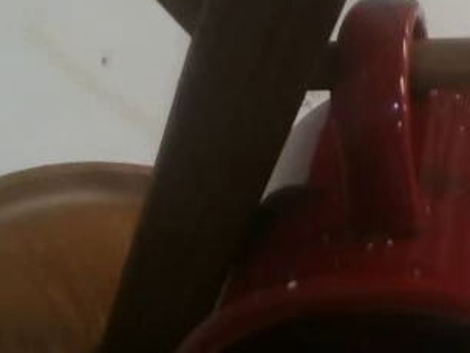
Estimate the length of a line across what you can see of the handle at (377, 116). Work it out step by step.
Physical size ≈ 1.4 cm
Edge pixels: (331, 115), (410, 117)
Size in the image = √((410 - 331)² + (117 - 115)²) = 79 px
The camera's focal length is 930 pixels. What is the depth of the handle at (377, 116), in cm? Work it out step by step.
Distance = focal length · physical size / size in the image = 930 · 1.4 / 79 = 16.5 cm
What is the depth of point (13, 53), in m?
0.34
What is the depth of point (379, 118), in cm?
16.4
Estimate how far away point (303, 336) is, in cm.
20.9
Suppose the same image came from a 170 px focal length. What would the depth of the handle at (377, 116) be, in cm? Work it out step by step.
Distance = focal length · physical size / size in the image = 170 · 1.4 / 79 = 3.0 cm
